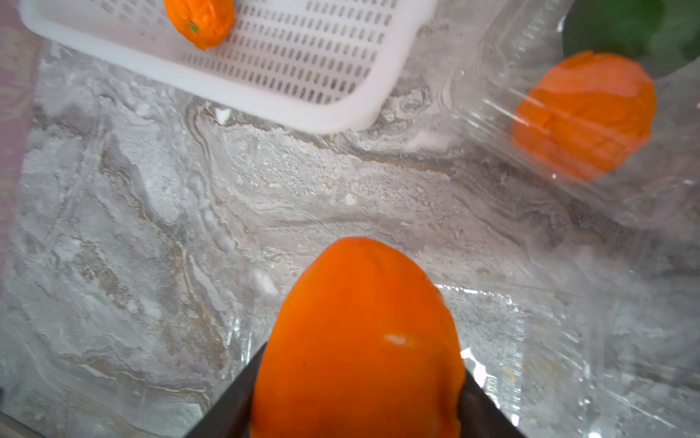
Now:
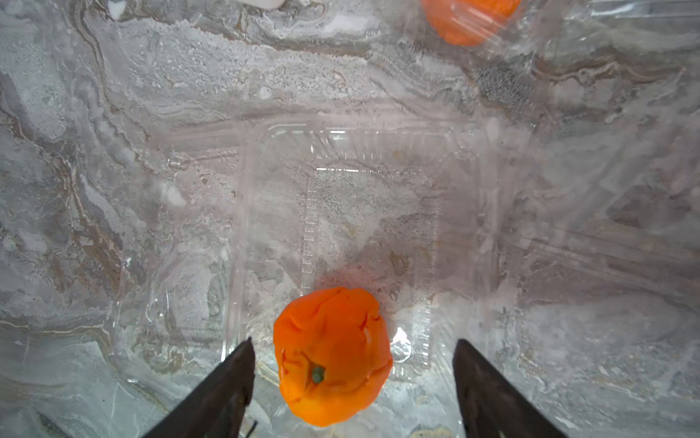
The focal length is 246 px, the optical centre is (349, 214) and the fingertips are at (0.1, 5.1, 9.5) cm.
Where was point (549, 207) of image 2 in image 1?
[653, 347]
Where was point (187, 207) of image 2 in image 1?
[279, 296]
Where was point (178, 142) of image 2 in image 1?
[272, 237]
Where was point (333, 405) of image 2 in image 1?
out of view
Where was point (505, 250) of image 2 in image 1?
[601, 384]
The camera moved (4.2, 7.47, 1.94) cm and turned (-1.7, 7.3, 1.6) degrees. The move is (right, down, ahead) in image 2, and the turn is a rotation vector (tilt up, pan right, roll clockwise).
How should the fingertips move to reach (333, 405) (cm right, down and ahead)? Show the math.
Match in image 1: out of view, so can't triangulate
Depth ≈ 11.8 cm
Right of the camera ≈ -0.8 cm
Down from the camera ≈ 8.5 cm
From the fingertips = (right, down, depth) - fingertips = (-0.8, 8.5, 11.8) - (0.1, 5.1, 9.5) = (-0.9, 3.4, 2.3) cm
If I closed now, would that point be between the fingertips? no
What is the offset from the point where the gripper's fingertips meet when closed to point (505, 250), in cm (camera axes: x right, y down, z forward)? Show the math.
Match in image 1: (601, 384)
Lens distortion: small, but non-square pixels can throw off triangulation
Depth ≈ 16.8 cm
Right of the camera ≈ 10.6 cm
Down from the camera ≈ 2.3 cm
From the fingertips = (right, down, depth) - fingertips = (10.6, 2.3, 16.8) - (0.1, 5.1, 9.5) = (10.5, -2.8, 7.3) cm
If I closed now, would that point be between the fingertips? no
